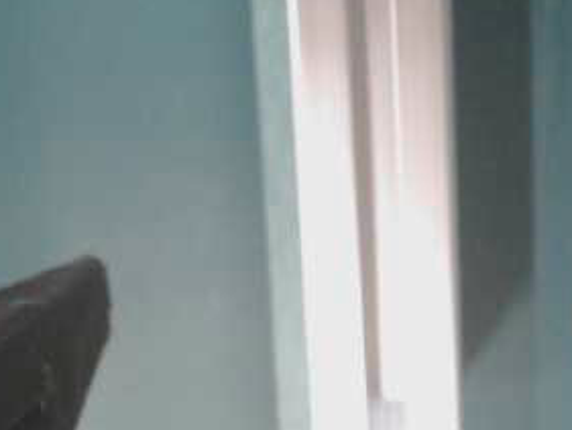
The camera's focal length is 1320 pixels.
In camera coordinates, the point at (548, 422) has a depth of 0.323 meters.
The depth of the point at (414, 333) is 0.269 meters.
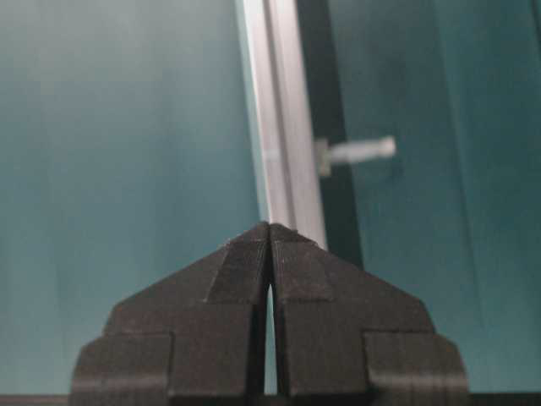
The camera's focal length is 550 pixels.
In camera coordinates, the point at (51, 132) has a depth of 0.372 meters.
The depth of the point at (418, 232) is 0.348 meters.
